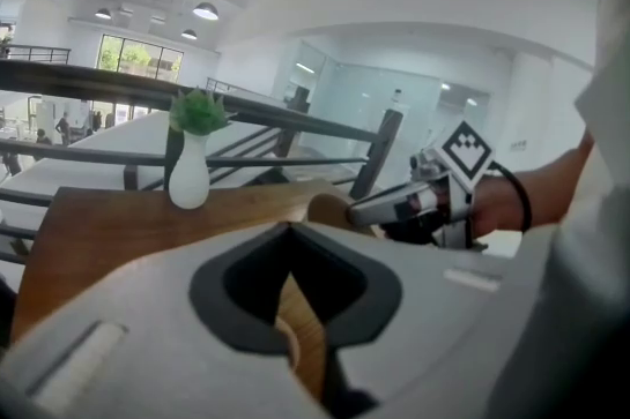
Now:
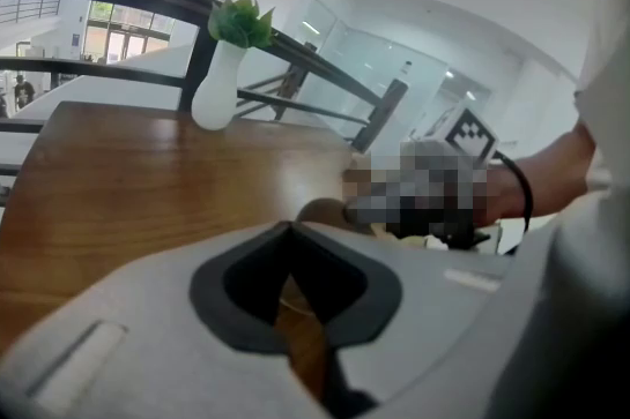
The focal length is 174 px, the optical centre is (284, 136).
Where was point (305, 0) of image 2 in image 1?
[293, 46]
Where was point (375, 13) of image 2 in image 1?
[361, 44]
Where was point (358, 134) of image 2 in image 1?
[360, 173]
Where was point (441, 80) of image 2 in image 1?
[438, 94]
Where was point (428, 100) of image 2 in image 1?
[429, 119]
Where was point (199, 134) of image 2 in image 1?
[179, 215]
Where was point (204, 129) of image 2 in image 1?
[183, 209]
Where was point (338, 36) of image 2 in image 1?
[330, 73]
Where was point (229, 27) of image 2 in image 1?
[187, 118]
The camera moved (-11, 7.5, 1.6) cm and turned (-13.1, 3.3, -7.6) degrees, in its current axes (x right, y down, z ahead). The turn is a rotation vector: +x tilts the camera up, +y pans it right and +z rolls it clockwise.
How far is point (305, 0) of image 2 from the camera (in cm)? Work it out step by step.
Match in image 1: (293, 46)
Lens distortion: too large to triangulate
Depth by eye ≈ 290.3 cm
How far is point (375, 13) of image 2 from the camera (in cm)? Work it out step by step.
Match in image 1: (361, 44)
Lens distortion: too large to triangulate
Depth by eye ≈ 321.9 cm
